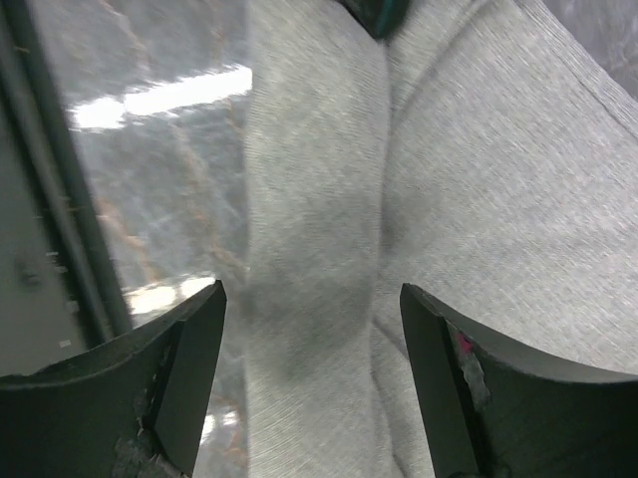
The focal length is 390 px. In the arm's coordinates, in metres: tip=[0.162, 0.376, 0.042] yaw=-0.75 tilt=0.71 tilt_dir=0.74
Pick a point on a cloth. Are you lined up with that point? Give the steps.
Cloth: at (453, 158)
Where the gripper would land, going straight down: (312, 294)
Error right in the picture: about 0.064 m
Error up in the picture: about 0.052 m
Picture right, in the arm's axes = (cos(yaw), sin(yaw)) = (cos(-0.75), sin(-0.75)) = (0.732, -0.682)
Picture up, in the arm's axes = (-sin(yaw), cos(yaw)) = (0.682, 0.732)
Move = error right * picture right + error up * picture up = 0.064 * (0.732, -0.682) + 0.052 * (0.682, 0.732) = (0.082, -0.006) m
Target = tip + move = (0.162, 0.376) + (0.082, -0.006) = (0.244, 0.370) m
Length of the move = sqrt(0.082^2 + (-0.006)^2) = 0.082 m
Lined up (within 0.02 m)? 0.082 >= 0.02, so no
